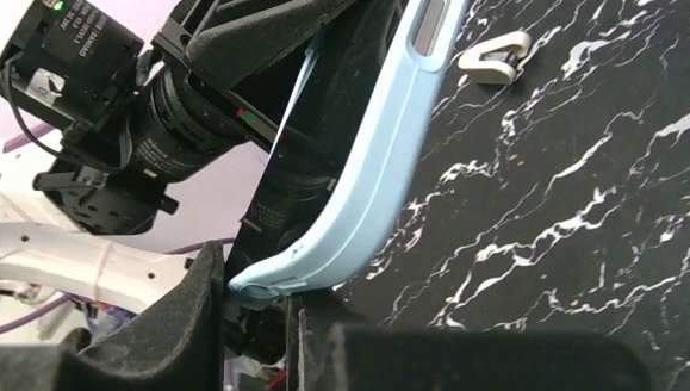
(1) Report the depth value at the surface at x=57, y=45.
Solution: 22.6cm
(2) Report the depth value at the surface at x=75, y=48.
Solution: 23.0cm
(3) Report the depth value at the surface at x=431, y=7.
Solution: 10.4cm
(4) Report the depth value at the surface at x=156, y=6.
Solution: 62.2cm
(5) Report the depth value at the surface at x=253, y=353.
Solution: 53.8cm
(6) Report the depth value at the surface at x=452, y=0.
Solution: 10.6cm
